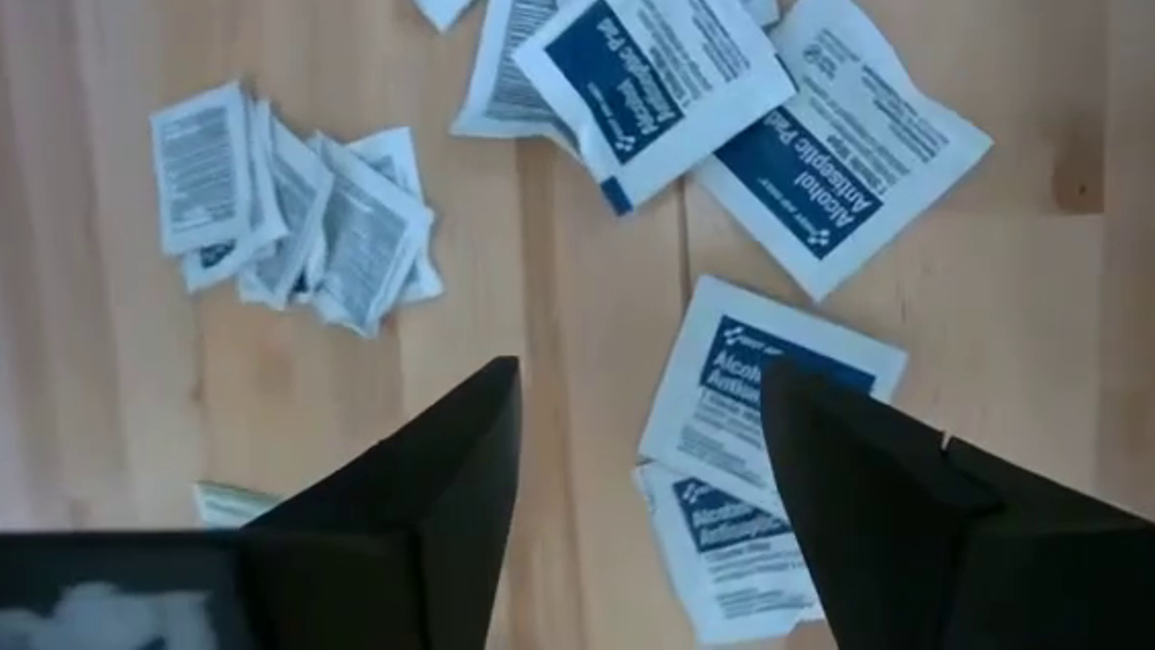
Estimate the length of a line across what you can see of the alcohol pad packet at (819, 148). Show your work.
Real size ≈ 4.8 cm
Edge pixels: (743, 225), (903, 65)
Apparent size = sqrt((903 - 743)^2 + (225 - 65)^2) = 226 px
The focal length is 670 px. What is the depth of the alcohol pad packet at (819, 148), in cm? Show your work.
Distance from the camera = focal length * real size / apparent size = 670 * 4.8 / 226 = 14.2 cm
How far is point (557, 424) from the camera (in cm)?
18.5
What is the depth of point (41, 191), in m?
0.26
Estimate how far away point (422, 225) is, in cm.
19.0
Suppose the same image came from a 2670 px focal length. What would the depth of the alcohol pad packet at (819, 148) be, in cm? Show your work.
Distance from the camera = focal length * real size / apparent size = 2670 * 4.8 / 226 = 56.7 cm
